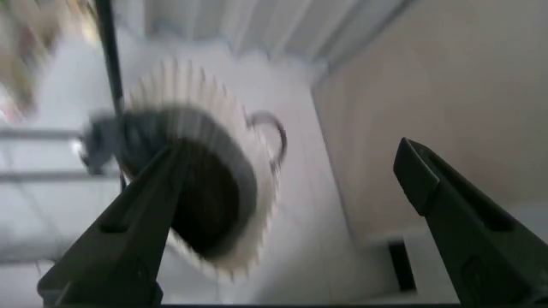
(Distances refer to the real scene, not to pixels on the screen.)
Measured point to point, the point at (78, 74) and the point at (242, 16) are 68 centimeters apart.
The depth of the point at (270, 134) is 127 centimeters.
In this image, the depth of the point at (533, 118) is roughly 71 centimeters.
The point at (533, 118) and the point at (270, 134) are 89 centimeters apart.
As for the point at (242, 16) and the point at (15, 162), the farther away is the point at (242, 16).
